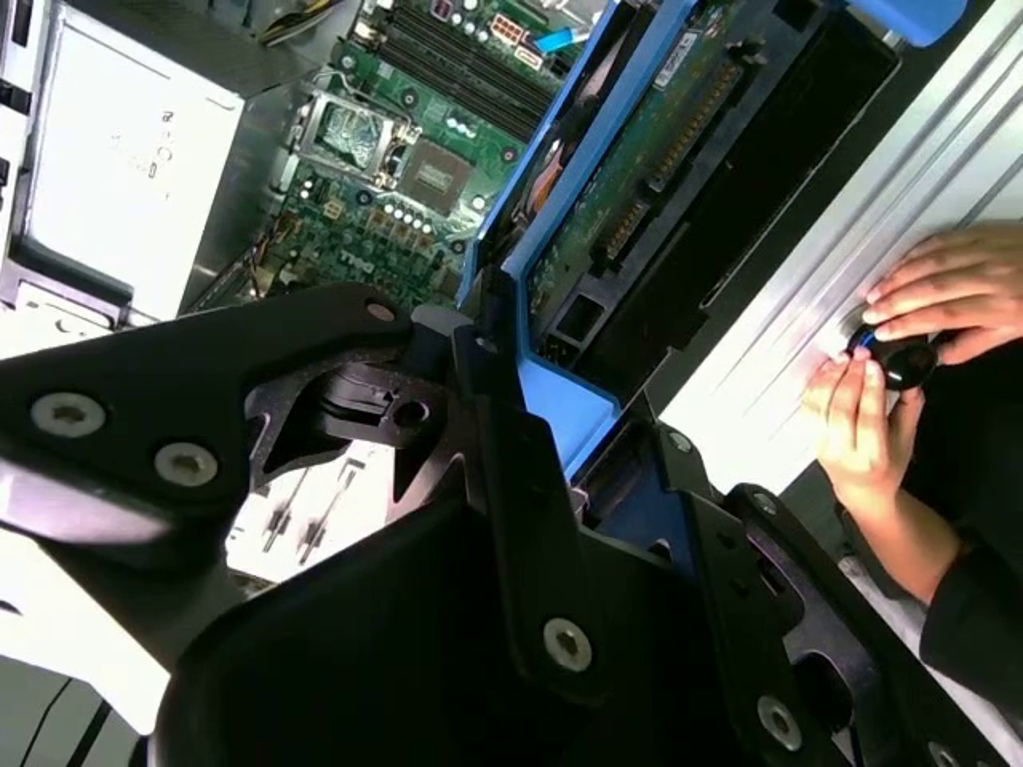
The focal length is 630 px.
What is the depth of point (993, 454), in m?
0.620
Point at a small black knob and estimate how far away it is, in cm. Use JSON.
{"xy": [907, 360], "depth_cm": 48.9}
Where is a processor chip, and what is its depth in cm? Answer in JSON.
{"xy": [435, 176], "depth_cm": 43.3}
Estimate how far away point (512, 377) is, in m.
0.111
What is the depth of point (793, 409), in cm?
56.9
